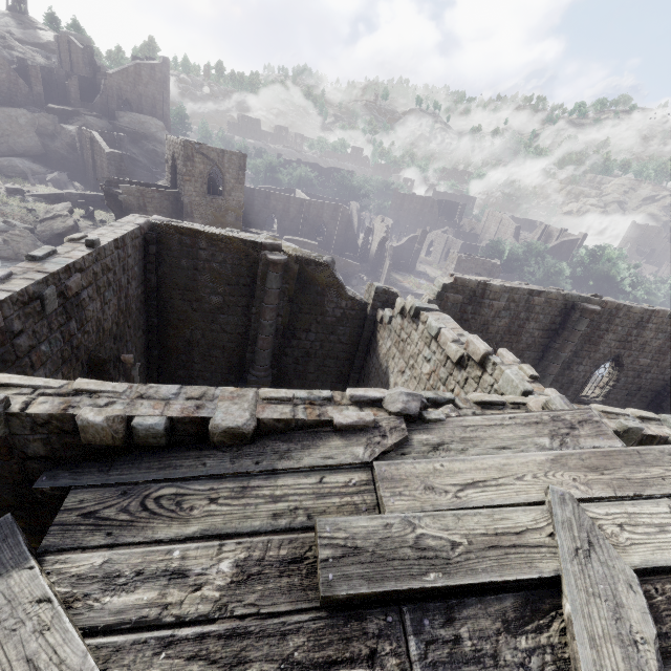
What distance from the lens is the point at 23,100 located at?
1924 inches

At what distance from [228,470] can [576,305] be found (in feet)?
58.4

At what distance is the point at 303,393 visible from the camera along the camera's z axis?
4758mm

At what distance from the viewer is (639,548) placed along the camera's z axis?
11.2ft

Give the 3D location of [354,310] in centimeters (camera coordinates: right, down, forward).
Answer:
(84, -107, 1457)

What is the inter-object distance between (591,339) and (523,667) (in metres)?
19.1

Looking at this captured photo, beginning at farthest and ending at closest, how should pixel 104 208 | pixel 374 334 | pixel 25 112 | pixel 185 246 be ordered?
pixel 25 112
pixel 104 208
pixel 374 334
pixel 185 246

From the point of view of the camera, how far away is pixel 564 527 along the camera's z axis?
11.4 ft

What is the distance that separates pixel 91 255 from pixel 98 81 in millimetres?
72723

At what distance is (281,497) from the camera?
12.5 feet

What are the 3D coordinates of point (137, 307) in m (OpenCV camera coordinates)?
(-6.90, -0.97, 11.71)

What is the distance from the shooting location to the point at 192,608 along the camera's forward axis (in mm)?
2982

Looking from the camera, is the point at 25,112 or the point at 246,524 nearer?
the point at 246,524

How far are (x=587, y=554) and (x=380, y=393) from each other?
9.14 feet

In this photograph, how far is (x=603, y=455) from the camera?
173 inches

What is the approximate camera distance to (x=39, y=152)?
1858 inches

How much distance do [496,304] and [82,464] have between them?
1568cm

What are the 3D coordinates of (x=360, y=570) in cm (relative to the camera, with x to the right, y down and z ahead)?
(22, 215, 306)

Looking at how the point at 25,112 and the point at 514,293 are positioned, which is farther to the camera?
the point at 25,112

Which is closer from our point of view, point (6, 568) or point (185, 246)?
point (6, 568)

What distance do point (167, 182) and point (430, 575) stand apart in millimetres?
41103

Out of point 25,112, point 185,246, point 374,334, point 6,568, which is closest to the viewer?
point 6,568

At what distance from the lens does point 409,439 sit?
4.50 m
